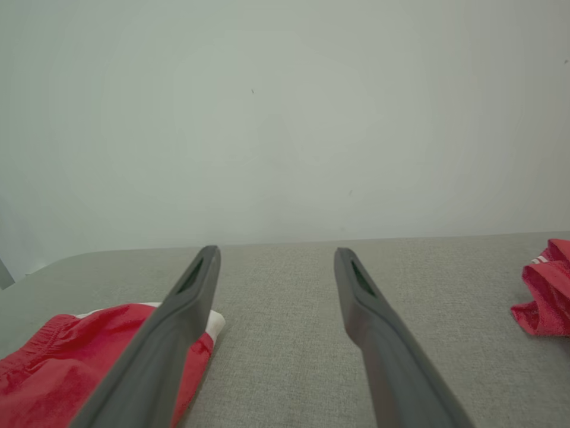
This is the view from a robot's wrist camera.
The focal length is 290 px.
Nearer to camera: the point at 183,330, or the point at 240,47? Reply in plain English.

Of the point at 240,47 and the point at 183,330, the one nearer the lens is the point at 183,330.

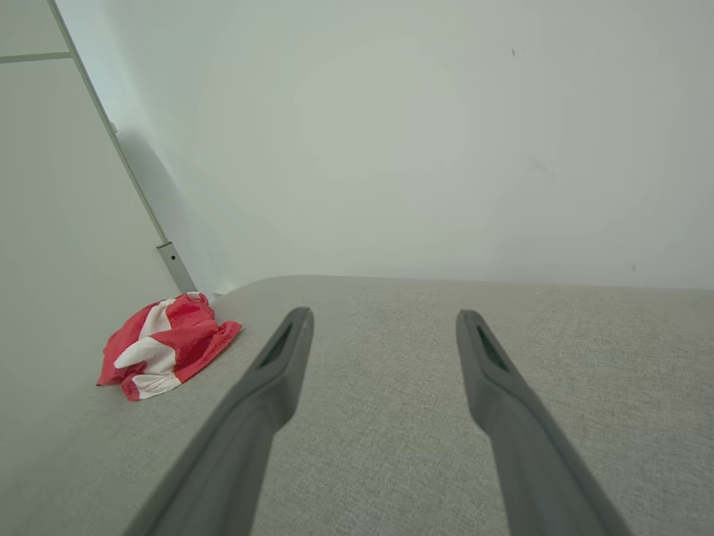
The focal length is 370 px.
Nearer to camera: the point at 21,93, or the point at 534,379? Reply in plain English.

Of the point at 534,379 and the point at 21,93, the one nearer the lens is the point at 534,379.

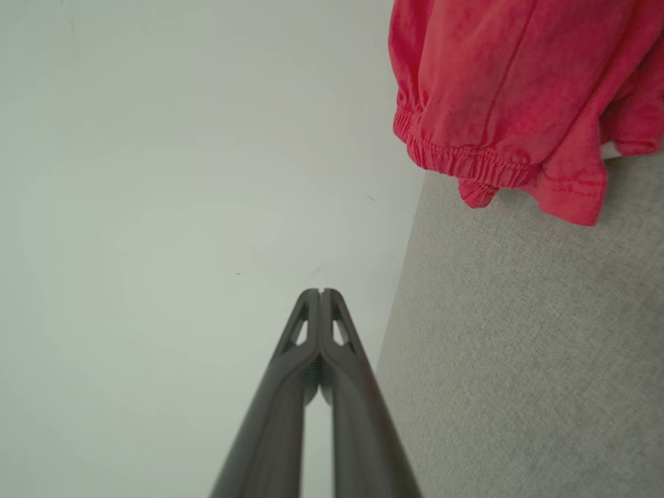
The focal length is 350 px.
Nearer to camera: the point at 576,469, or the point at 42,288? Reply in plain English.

Of the point at 42,288 and the point at 576,469, the one nearer the lens is the point at 576,469.

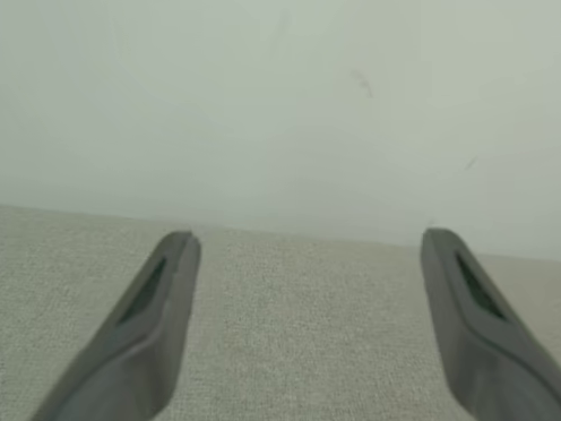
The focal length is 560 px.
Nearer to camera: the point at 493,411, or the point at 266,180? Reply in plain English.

Of the point at 266,180 and the point at 493,411, the one nearer the lens is the point at 493,411.

